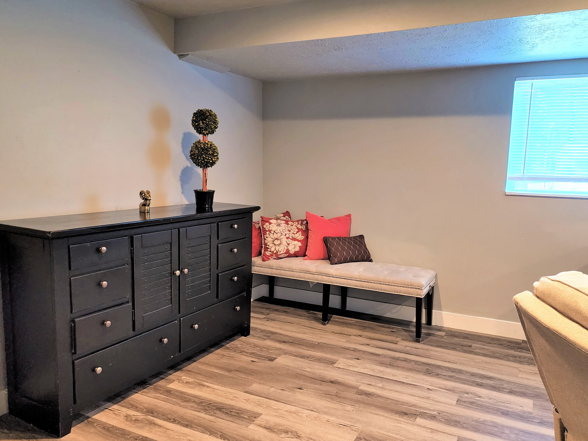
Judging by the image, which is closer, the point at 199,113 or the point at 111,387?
the point at 111,387

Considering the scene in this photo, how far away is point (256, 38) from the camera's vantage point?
3.01m

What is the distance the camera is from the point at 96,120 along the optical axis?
2802 millimetres

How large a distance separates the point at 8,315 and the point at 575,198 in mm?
3710

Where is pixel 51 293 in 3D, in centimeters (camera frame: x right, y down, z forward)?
(-111, 34, 210)

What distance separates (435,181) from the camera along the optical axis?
374cm

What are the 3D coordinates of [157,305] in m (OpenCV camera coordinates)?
(-0.79, 0.50, 2.63)

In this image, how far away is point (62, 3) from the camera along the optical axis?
2.56m

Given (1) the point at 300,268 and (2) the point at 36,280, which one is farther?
(1) the point at 300,268

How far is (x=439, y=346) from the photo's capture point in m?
3.33

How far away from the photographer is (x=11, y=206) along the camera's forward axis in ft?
7.87

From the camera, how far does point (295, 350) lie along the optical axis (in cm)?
322

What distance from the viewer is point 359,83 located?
3983mm

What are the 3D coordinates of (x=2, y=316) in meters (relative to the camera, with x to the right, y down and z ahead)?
(-1.50, 0.49, 2.37)

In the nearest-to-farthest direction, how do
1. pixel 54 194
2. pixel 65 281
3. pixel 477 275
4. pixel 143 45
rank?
pixel 65 281 → pixel 54 194 → pixel 143 45 → pixel 477 275

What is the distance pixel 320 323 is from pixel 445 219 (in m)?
1.39

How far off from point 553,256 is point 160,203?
3.00 m

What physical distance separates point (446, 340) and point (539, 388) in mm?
857

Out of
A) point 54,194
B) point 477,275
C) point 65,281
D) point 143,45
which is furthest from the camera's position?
point 477,275

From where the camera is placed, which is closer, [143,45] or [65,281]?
[65,281]

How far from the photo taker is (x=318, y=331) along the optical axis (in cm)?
363

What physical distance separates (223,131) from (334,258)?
1452mm

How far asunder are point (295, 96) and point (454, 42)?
1.82 meters
